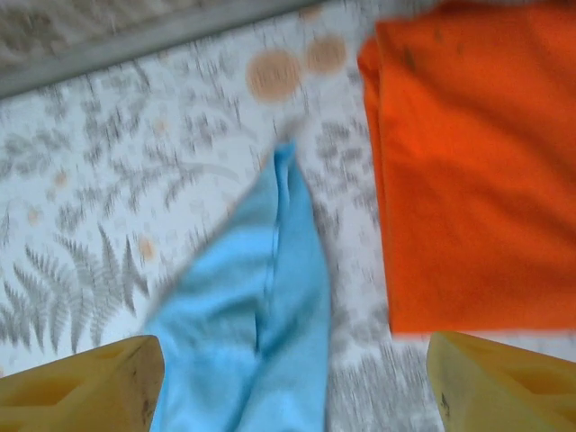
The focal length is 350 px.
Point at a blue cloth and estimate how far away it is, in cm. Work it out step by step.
Location: (240, 328)
Endpoints: (176, 287), (328, 287)
Apparent span = 328 − 176 = 152 px
Real span ≈ 11.6 cm
Depth = focal length × real span ÷ apparent span = 350 × 11.6 ÷ 152 = 26.7 cm
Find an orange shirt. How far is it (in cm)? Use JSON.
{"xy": [471, 96], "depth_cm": 20.9}
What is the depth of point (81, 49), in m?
0.293
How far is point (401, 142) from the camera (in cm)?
22.6
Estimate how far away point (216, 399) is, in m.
0.259
